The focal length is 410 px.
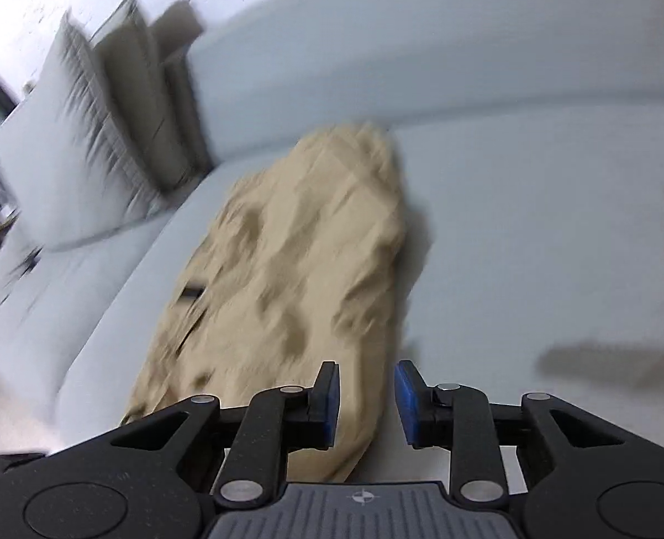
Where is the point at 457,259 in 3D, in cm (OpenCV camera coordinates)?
(10.3, -0.9, 32.7)

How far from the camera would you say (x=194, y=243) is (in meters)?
0.58

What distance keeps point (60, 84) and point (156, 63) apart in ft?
0.75

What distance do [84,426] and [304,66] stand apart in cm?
63.3

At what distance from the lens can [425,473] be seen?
207 millimetres

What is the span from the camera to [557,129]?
0.38 m

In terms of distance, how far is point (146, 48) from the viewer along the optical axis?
74.8cm

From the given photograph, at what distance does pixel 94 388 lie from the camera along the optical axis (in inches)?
17.81

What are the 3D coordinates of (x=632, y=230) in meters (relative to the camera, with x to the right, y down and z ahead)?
(0.242, -0.032, 0.267)

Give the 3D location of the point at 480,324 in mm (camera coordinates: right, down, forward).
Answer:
(103, 39, 273)

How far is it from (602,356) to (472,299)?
4.22 inches

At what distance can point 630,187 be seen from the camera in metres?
0.29

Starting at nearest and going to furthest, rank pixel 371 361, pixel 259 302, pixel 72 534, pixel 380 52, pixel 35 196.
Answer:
1. pixel 72 534
2. pixel 371 361
3. pixel 259 302
4. pixel 380 52
5. pixel 35 196

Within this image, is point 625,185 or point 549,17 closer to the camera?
point 625,185

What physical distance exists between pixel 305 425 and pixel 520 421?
0.156 feet

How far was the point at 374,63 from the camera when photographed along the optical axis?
22.62 inches

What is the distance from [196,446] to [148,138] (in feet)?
2.87

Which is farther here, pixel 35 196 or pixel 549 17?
pixel 35 196

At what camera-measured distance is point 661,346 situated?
0.20 m

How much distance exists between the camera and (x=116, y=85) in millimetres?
760

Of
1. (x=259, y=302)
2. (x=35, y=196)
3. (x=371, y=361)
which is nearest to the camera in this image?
(x=371, y=361)

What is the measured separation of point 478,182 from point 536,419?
0.34m

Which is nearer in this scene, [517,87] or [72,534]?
[72,534]
